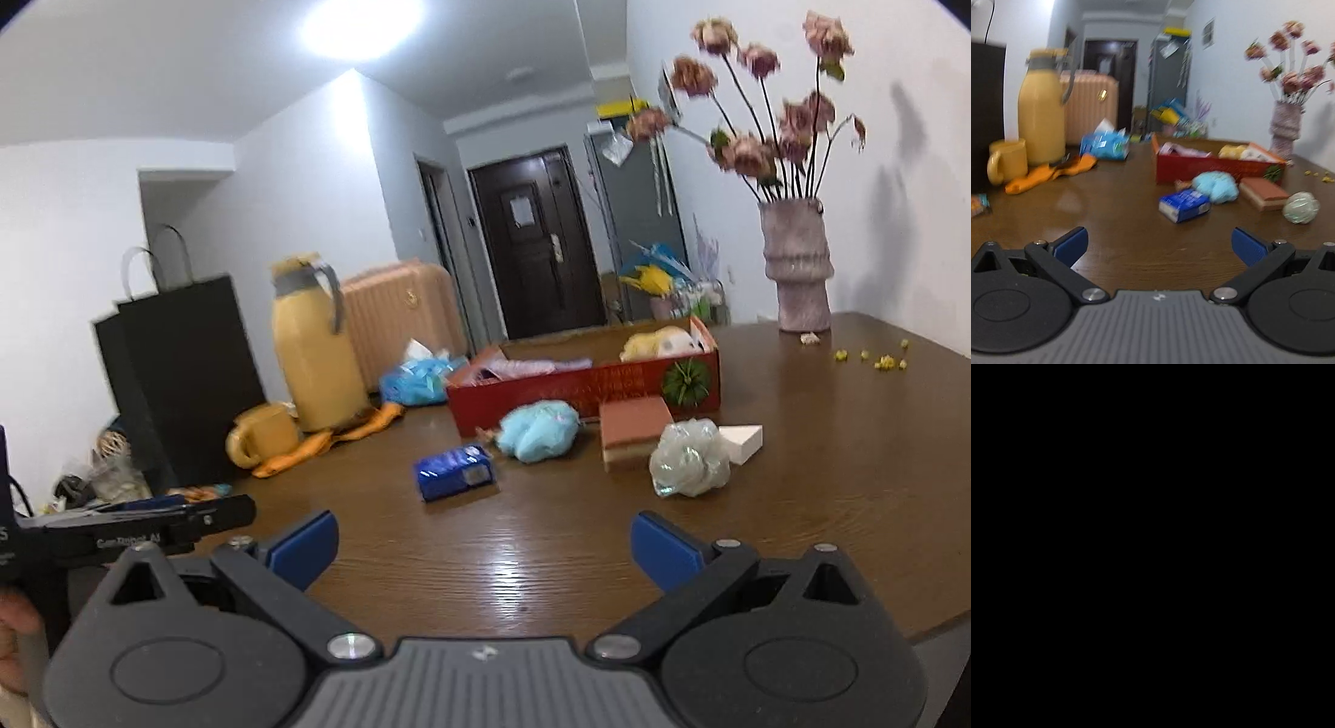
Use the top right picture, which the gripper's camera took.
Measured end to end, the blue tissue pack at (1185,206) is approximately 82 mm.
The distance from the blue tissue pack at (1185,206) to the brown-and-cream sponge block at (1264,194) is 175 mm.
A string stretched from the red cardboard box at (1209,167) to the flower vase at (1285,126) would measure 524 mm.
